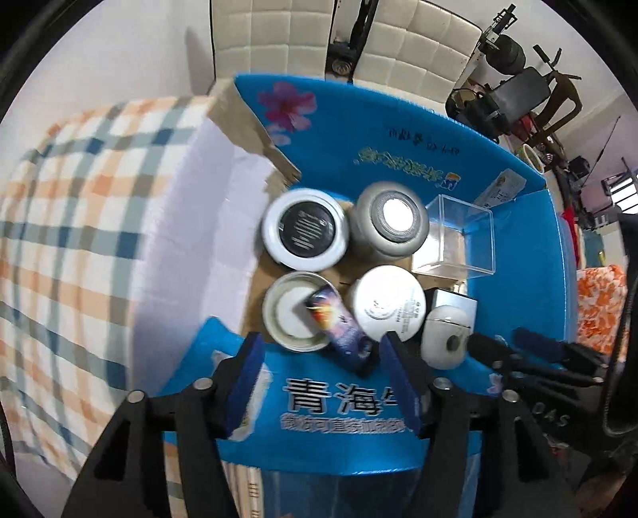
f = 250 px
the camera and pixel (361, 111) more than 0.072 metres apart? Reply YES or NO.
YES.
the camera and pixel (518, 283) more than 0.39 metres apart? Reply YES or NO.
NO.
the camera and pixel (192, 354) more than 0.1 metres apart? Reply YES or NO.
YES.
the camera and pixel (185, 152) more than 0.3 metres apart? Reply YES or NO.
NO.
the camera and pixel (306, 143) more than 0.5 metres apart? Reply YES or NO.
NO.
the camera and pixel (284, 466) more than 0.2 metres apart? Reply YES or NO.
NO.
